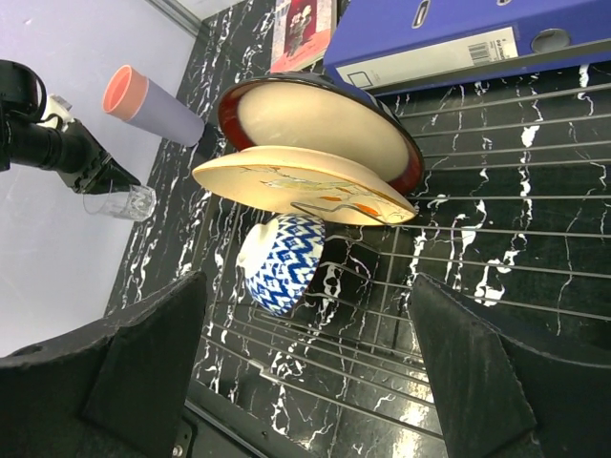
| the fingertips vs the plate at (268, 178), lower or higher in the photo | lower |
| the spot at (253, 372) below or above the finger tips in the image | below |
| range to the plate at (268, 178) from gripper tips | 8in |
